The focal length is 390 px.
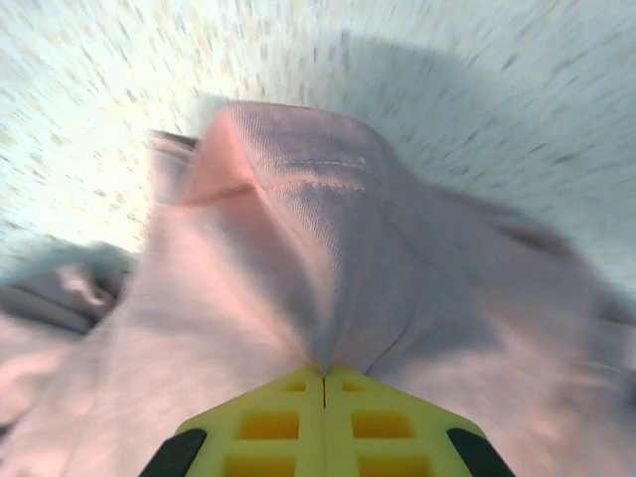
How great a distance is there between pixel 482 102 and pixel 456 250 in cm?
6.7

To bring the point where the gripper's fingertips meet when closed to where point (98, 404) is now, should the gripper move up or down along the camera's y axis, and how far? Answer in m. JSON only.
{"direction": "down", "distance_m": 0.024}

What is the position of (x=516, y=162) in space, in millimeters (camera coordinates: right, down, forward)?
(83, -34, 162)

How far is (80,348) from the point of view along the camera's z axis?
154mm

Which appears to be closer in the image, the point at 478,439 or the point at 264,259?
the point at 478,439

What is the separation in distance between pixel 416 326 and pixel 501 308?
0.126 feet

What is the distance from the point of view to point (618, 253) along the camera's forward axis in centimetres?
15.5

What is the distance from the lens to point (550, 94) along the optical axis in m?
0.16

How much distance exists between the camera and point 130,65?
0.19m

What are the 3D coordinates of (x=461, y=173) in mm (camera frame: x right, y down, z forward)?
(61, -30, 166)

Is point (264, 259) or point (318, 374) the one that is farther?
point (264, 259)

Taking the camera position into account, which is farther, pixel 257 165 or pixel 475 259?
pixel 475 259

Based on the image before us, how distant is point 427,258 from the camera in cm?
14.4

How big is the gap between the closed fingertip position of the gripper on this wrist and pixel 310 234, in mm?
41

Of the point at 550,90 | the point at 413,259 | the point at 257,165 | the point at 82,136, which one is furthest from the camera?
the point at 82,136

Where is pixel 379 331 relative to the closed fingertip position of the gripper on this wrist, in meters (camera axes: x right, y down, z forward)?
(0.016, -0.008, 0.024)

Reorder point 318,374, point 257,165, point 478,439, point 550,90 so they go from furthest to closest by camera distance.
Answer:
point 550,90
point 257,165
point 318,374
point 478,439

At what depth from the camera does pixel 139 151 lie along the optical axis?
7.60 inches

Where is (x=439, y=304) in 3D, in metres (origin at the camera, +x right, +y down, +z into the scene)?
(0.043, 0.022, 0.139)

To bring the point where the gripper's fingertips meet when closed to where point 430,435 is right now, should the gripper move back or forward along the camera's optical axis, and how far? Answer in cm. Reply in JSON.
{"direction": "back", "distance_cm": 3.2}

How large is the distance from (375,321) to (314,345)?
0.083 feet

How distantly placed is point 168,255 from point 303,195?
2.58 inches

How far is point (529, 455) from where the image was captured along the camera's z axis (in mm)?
139

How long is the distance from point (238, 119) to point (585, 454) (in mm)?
166

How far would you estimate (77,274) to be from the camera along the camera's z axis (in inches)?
7.06

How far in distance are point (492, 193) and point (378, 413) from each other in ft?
0.40

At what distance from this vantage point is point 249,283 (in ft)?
0.38
